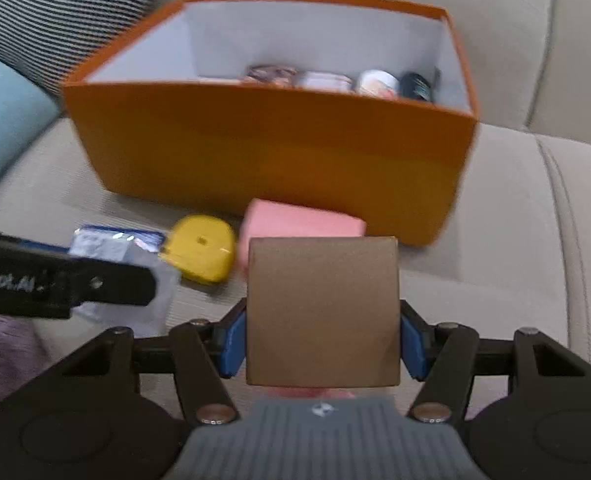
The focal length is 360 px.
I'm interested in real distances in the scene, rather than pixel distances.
Kindly provide the distance between pixel (462, 292) and pixel (154, 106).
254 millimeters.
How far into the scene is the open orange box at (277, 154), counting from the camera? Answer "skip" if you can't see it.
231 millimeters.
